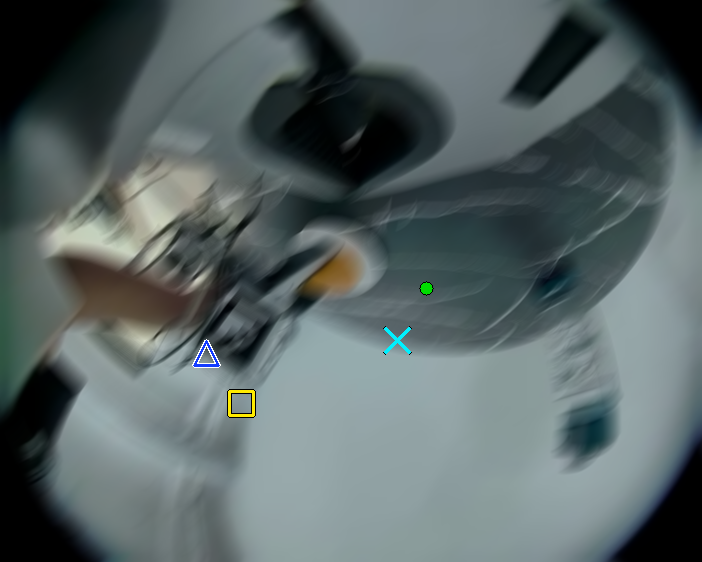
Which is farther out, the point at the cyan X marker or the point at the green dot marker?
the point at the cyan X marker

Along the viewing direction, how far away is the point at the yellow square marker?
approximately 1.333 meters

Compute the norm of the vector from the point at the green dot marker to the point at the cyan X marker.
approximately 0.281 meters

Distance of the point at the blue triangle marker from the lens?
approximately 0.109 meters

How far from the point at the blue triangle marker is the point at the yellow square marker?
approximately 2.035 meters

